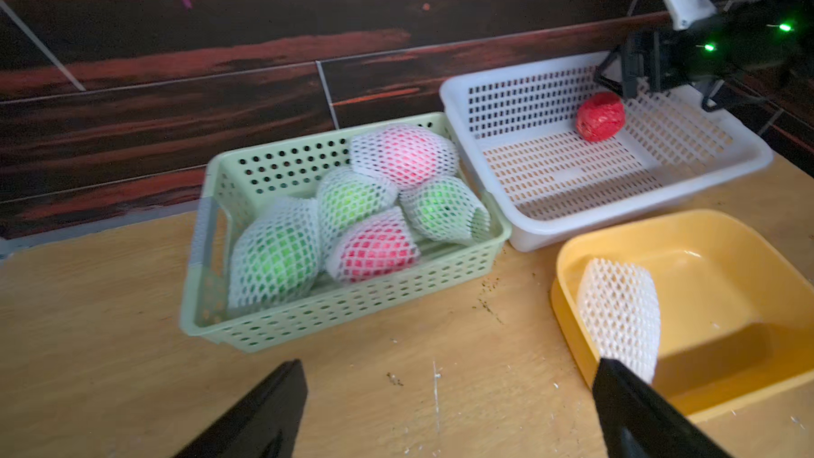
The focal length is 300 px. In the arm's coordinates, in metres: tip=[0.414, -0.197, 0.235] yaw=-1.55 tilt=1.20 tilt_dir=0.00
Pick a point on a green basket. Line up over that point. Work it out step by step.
Green basket: at (338, 315)
Going straight down, the gripper lands at: (430, 451)
Error right in the image: about -0.094 m
Error up in the image: about 0.098 m
Image right, in the arm's axes = (cos(yaw), sin(yaw)) = (cos(-1.55), sin(-1.55)) = (0.021, -1.000)
Image up, in the arm's axes = (-sin(yaw), cos(yaw)) = (1.000, 0.021)
Move = error right * image right + error up * image up = -0.094 * (0.021, -1.000) + 0.098 * (1.000, 0.021) = (0.096, 0.096) m
New position = tip + move = (0.414, -0.197) + (0.096, 0.096) = (0.510, -0.101) m
Distance to move = sqrt(0.096^2 + 0.096^2) = 0.136 m
Lined up before the move (within 0.02 m)? 0.136 >= 0.02, so no
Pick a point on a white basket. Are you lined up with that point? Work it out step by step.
White basket: at (516, 104)
Going straight down, the gripper lands at: (430, 451)
Error right in the image: about 0.121 m
Error up in the image: about 0.395 m
Image right, in the arm's axes = (cos(yaw), sin(yaw)) = (cos(-1.55), sin(-1.55)) = (0.021, -1.000)
Image up, in the arm's axes = (-sin(yaw), cos(yaw)) = (1.000, 0.021)
Move = error right * image right + error up * image up = 0.121 * (0.021, -1.000) + 0.395 * (1.000, 0.021) = (0.398, -0.113) m
New position = tip + move = (0.414, -0.197) + (0.398, -0.113) = (0.812, -0.310) m
Distance to move = sqrt(0.398^2 + (-0.113)^2) = 0.414 m
Lined up (within 0.02 m)? 0.414 >= 0.02, so no
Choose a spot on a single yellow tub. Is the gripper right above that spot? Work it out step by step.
Single yellow tub: at (773, 305)
Going straight down, the gripper lands at: (430, 451)
Error right in the image: about 0.354 m
Error up in the image: about 0.112 m
Image right, in the arm's axes = (cos(yaw), sin(yaw)) = (cos(-1.55), sin(-1.55)) = (0.021, -1.000)
Image up, in the arm's axes = (-sin(yaw), cos(yaw)) = (1.000, 0.021)
Move = error right * image right + error up * image up = 0.354 * (0.021, -1.000) + 0.112 * (1.000, 0.021) = (0.119, -0.352) m
New position = tip + move = (0.414, -0.197) + (0.119, -0.352) = (0.533, -0.549) m
Distance to move = sqrt(0.119^2 + (-0.352)^2) = 0.372 m
Lined up (within 0.02 m)? 0.372 >= 0.02, so no
